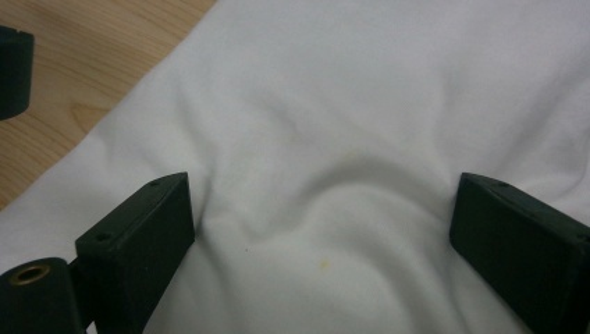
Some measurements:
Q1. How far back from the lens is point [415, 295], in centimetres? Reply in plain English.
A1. The camera sees point [415, 295] at a depth of 7.5 cm.

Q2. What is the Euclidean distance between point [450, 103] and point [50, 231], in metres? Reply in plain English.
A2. The actual distance between point [450, 103] and point [50, 231] is close to 0.129 m.

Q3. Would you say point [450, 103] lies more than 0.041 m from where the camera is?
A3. yes

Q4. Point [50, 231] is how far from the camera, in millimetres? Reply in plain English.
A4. The range from the camera to point [50, 231] is 90 mm.

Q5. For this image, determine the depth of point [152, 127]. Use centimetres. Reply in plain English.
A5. Looking through the camera, point [152, 127] is about 10.1 cm away.

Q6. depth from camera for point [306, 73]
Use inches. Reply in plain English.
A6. Relative to the camera, point [306, 73] sits at a depth of 4.1 in.

